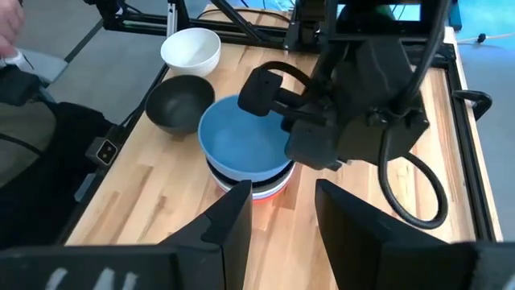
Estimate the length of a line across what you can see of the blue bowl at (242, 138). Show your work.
Physical span ~ 14.1 cm
Opposite edges: (200, 121), (288, 162)
Span in pixels = sqrt((288 - 200)**2 + (162 - 121)**2) = 97 px
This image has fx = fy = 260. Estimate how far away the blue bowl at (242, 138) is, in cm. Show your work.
Depth = focal length * physical span / span in pixels = 260 * 14.1 / 97 = 37.8 cm
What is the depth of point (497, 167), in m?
1.468
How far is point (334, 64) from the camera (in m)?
0.243
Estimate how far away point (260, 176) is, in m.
0.362
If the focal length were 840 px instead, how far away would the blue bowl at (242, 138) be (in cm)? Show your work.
Depth = focal length * physical span / span in pixels = 840 * 14.1 / 97 = 122.1 cm
